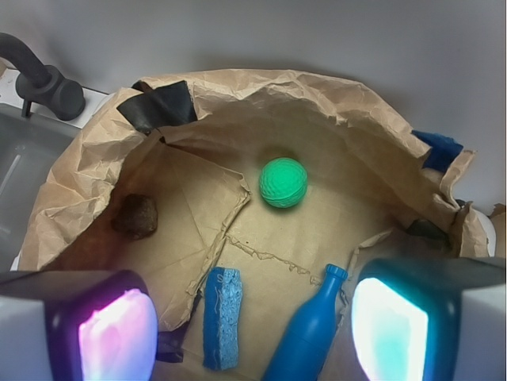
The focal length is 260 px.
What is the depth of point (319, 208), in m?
0.227
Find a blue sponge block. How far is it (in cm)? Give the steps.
Pixel: (223, 318)
Opposite edges: (203, 317), (237, 320)
Span in pixels = √((237 − 203)² + (320 − 317)²) = 34 px
Actual span ≈ 2.5 cm
Depth = focal length × actual span / span in pixels = 260 × 2.5 / 34 = 19.1 cm
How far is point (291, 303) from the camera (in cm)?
20.5
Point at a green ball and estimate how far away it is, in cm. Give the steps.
Pixel: (283, 182)
Opposite edges: (283, 157), (283, 208)
Span in pixels = 208 − 157 = 51 px
Actual span ≈ 4.1 cm
Depth = focal length × actual span / span in pixels = 260 × 4.1 / 51 = 20.9 cm
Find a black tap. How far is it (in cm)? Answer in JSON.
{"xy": [47, 83], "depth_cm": 23.9}
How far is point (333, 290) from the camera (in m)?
0.189
